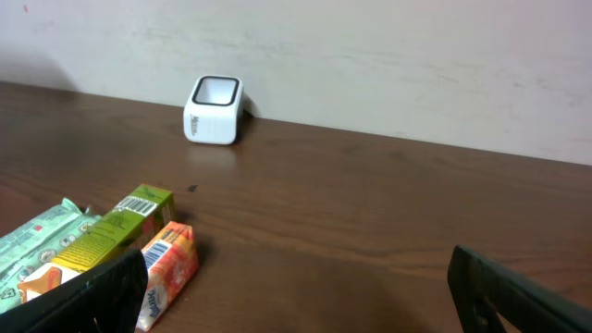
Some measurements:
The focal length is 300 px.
If a robot sorting these two by position mixed up its rule and ordered them left-to-right instead of right-to-left, which comes first, the white scanner or the green-and-white packet near column 42, row 237?
(A) the green-and-white packet (B) the white scanner
-> (A) the green-and-white packet
For a vector drawn from the green-and-white packet near column 42, row 237 to the white scanner in image coordinates, does its horizontal component point left or right?
(A) left (B) right
-> (B) right
Would the white scanner need a longer hook than the green-and-white packet near column 42, row 237 to pull it in to the camera?
(A) yes (B) no
-> (A) yes
